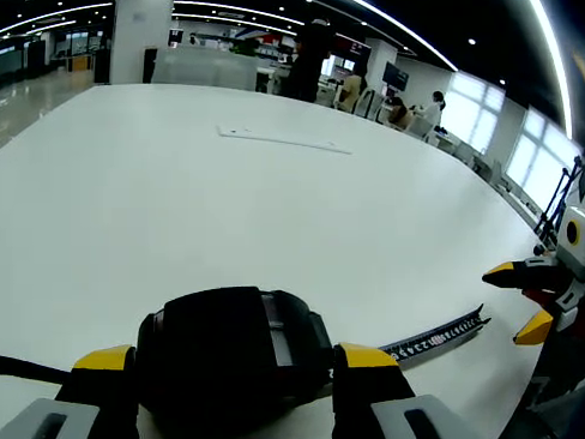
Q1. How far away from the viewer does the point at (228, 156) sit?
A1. 35.5 centimeters

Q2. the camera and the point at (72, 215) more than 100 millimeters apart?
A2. Yes

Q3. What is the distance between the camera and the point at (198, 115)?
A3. 48.8 centimeters

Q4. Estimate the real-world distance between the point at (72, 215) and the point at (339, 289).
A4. 26.8 centimeters

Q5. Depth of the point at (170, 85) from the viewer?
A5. 71.9 centimeters

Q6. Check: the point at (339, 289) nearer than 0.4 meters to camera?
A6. Yes

